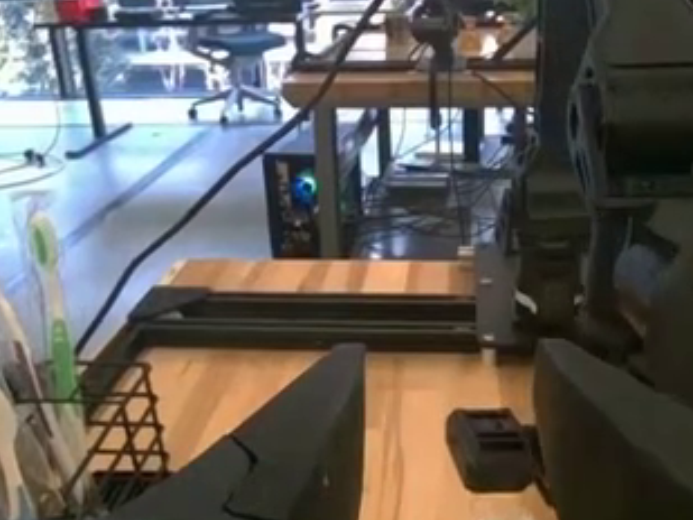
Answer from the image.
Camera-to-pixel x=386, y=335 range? approximately 25.0in
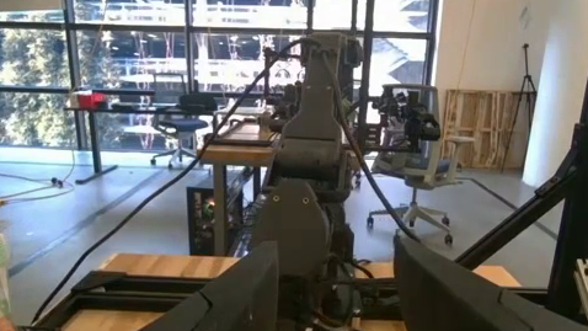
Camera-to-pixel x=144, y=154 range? approximately 178.2in
